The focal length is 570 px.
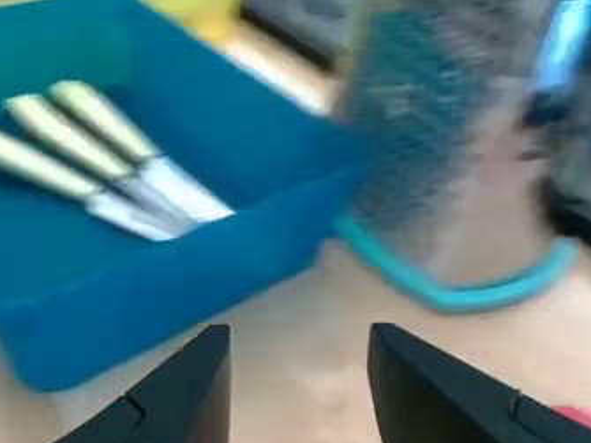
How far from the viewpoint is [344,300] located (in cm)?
29.4

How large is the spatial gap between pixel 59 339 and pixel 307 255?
0.437 ft

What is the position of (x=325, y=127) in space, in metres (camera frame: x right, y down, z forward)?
(0.014, -0.048, 0.298)

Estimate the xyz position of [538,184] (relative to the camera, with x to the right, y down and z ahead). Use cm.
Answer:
(12.0, -1.8, 29.6)

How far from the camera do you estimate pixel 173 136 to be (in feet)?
1.269

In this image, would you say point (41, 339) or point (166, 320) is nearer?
point (41, 339)

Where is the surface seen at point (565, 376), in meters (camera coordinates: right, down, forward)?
(0.126, 0.073, 0.277)

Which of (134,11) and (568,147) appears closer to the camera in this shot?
(568,147)

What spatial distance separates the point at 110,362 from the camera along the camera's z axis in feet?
0.776

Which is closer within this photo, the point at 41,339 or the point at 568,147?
the point at 41,339

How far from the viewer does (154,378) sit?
0.254 ft

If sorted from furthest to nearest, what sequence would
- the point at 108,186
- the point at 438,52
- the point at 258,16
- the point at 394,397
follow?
the point at 258,16 → the point at 108,186 → the point at 438,52 → the point at 394,397

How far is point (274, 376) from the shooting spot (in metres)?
0.252

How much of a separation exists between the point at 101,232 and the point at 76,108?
0.364ft

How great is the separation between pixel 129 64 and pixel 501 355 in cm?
31.9

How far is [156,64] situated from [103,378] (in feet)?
0.790

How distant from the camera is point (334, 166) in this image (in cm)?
30.1

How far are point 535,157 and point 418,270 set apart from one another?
0.077 meters

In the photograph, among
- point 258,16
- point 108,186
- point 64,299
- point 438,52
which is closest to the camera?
point 64,299

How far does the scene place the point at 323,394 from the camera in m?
0.248

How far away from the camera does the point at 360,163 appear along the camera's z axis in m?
0.271

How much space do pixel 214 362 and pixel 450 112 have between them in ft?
0.702

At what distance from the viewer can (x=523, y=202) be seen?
0.990 feet
